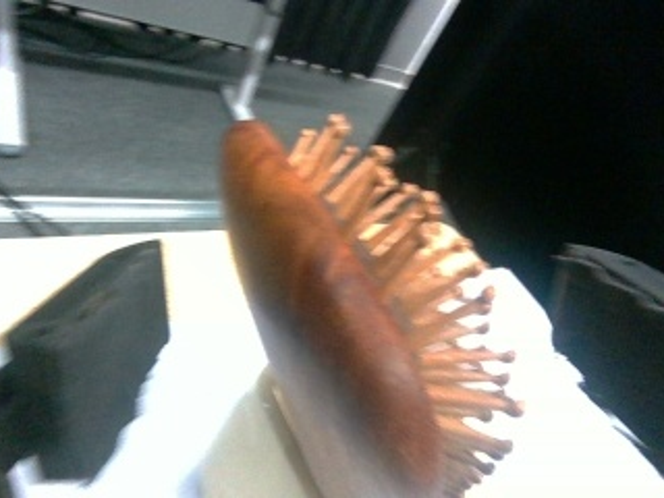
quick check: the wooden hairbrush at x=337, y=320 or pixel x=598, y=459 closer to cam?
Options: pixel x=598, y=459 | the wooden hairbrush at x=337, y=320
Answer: the wooden hairbrush at x=337, y=320
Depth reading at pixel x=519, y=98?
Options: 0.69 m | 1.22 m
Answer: 1.22 m
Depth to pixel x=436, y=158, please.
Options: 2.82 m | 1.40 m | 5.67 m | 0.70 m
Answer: 1.40 m
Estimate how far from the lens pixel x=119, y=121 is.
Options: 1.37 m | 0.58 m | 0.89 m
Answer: 1.37 m
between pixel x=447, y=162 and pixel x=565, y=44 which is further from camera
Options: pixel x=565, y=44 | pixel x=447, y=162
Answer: pixel x=447, y=162
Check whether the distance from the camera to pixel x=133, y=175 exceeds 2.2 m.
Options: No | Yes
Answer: No
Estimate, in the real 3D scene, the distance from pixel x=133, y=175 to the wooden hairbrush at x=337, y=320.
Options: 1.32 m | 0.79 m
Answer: 1.32 m
